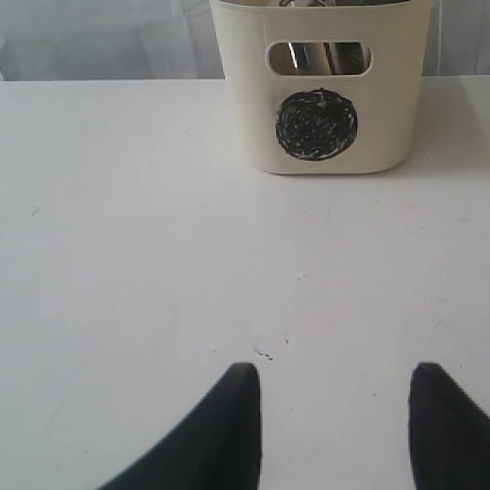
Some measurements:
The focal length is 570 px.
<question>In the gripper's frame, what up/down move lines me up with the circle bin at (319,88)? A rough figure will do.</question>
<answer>4 centimetres up</answer>
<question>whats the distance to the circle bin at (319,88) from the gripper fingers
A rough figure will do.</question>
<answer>About 36 centimetres</answer>
